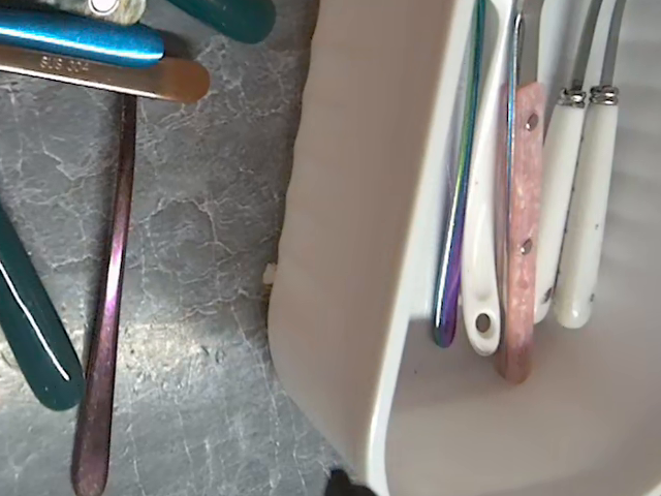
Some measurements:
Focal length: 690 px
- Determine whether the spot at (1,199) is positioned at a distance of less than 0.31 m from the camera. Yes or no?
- yes
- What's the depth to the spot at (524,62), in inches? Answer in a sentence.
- The z-distance from the camera to the spot at (524,62) is 10.3 in.
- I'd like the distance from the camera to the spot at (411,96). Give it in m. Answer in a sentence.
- The spot at (411,96) appears at a camera distance of 0.177 m.
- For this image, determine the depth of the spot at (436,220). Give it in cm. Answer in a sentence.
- From where the picture was taken, the spot at (436,220) is about 28.2 cm away.
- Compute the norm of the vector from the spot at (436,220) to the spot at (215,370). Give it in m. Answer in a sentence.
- The Euclidean distance from the spot at (436,220) to the spot at (215,370) measures 0.098 m.
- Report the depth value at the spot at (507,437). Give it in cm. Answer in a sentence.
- From where the picture was taken, the spot at (507,437) is about 29.0 cm away.
